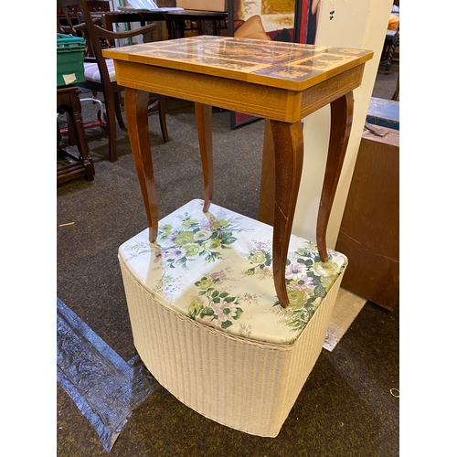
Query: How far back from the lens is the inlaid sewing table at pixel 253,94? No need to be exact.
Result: 0.80 m
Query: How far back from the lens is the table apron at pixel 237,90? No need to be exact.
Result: 0.82 m
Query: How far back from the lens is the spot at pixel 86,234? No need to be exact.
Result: 1.74 m
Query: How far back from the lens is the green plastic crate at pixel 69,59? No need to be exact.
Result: 1.87 m
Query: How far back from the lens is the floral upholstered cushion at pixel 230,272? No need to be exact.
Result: 1.06 m
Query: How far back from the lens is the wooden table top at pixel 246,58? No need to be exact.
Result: 0.87 m
